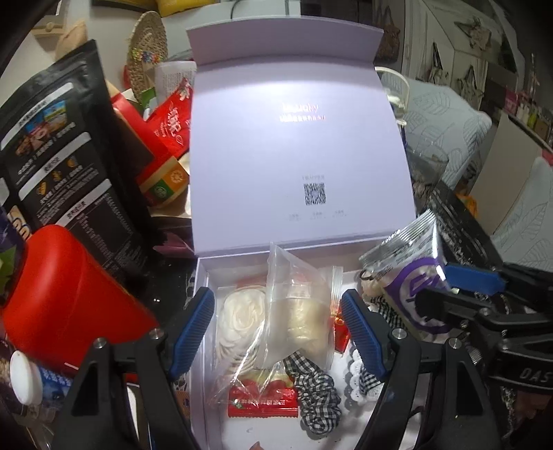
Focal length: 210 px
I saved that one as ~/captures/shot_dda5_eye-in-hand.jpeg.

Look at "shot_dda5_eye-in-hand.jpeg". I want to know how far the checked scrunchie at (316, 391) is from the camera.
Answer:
12.6 cm
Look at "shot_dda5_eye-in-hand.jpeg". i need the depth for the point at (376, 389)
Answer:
13.7 cm
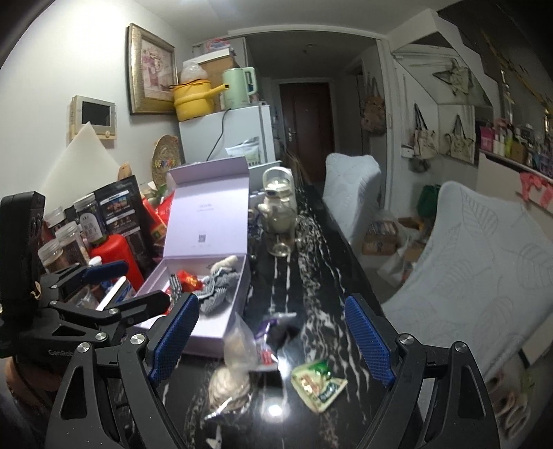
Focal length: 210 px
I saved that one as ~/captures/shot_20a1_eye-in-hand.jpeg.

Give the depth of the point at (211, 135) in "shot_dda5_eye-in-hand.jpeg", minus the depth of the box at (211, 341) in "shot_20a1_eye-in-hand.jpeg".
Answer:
-9.8 cm
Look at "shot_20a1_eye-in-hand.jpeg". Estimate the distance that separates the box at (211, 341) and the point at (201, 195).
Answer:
38.4 cm
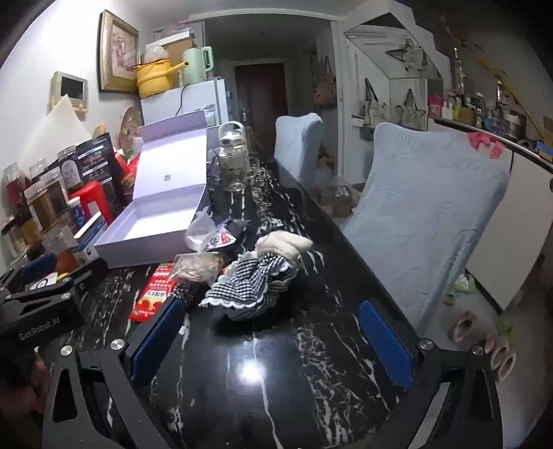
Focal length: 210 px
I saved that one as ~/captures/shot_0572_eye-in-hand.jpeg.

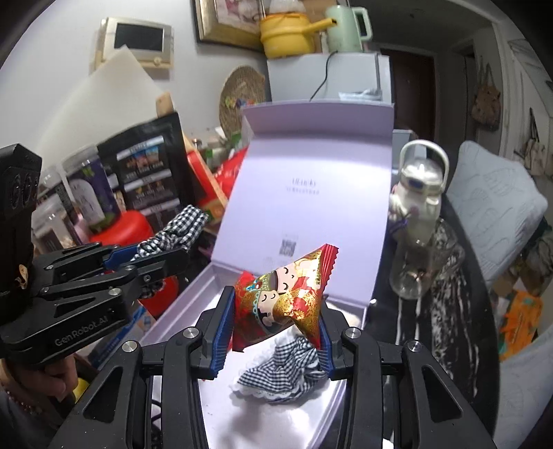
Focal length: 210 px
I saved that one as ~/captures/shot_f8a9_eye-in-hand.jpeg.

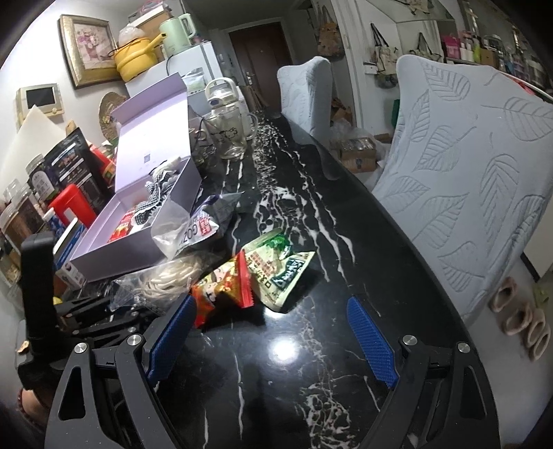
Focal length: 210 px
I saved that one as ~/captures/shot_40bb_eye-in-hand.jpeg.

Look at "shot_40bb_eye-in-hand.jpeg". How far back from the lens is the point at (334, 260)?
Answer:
19.8 cm
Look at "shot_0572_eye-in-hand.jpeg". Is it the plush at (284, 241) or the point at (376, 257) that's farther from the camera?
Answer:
the point at (376, 257)
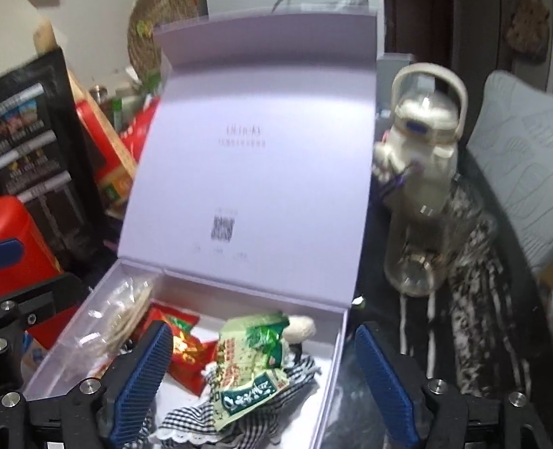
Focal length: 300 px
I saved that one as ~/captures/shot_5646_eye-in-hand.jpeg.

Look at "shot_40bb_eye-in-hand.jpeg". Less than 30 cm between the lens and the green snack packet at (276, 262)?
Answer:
yes
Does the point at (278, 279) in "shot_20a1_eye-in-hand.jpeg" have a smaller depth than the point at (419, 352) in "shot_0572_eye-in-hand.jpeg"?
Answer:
no
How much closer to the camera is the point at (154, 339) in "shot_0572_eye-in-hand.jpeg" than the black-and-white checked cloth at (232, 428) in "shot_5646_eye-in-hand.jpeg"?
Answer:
8.1 cm
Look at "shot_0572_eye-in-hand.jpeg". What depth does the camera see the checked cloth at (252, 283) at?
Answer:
23.5 cm
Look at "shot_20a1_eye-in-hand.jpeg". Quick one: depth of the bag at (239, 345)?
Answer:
25.5 cm
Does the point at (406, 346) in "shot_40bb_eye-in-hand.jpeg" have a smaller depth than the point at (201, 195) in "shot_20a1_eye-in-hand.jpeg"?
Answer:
yes
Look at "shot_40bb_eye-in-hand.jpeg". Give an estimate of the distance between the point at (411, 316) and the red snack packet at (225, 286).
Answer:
15.5 cm
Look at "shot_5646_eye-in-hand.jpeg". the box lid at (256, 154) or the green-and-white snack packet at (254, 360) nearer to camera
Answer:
the green-and-white snack packet
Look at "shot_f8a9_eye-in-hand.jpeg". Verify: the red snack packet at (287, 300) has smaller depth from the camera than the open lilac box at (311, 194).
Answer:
yes
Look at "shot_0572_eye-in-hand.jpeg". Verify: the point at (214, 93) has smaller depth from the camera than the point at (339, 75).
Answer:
yes
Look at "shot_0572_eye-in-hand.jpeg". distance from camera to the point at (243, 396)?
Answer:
16.4 cm
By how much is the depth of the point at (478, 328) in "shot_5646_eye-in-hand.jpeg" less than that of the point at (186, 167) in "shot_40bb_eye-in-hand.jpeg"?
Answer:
11.0 cm
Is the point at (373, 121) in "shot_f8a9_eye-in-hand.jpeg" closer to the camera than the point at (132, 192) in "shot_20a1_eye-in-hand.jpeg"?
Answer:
yes
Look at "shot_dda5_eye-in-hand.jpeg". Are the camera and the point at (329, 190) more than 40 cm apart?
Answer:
no
